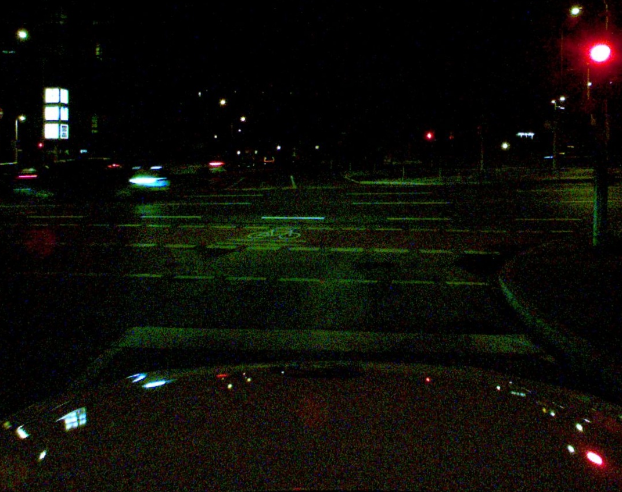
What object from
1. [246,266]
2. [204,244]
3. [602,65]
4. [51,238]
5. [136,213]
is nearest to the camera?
[246,266]

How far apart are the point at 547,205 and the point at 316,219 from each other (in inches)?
274

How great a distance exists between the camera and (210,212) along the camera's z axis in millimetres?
14775

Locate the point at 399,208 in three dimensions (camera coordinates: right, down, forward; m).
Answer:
(2.39, -1.01, 15.44)

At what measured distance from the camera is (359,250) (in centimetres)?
916

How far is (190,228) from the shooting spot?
38.0 ft

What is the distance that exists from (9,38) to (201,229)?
58692 millimetres

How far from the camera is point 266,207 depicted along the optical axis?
15904 mm

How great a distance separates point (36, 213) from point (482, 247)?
11.9 m

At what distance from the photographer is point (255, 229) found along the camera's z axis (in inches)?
455

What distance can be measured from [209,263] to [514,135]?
59351mm

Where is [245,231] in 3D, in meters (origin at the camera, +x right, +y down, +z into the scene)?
(-1.31, -0.30, 11.30)

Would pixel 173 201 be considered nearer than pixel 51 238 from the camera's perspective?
No

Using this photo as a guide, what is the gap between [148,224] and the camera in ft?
40.2

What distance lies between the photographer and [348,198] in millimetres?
18311

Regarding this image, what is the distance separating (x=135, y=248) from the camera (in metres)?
9.44

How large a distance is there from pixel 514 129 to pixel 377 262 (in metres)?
58.4

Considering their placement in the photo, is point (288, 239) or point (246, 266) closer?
point (246, 266)

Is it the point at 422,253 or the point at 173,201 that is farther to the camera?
the point at 173,201

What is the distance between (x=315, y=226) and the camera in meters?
12.0

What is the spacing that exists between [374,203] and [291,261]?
29.3ft

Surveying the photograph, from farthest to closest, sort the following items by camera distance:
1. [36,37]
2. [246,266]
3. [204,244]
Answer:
[36,37] → [204,244] → [246,266]

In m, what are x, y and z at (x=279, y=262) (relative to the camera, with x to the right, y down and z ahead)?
(-0.46, 0.22, 8.10)
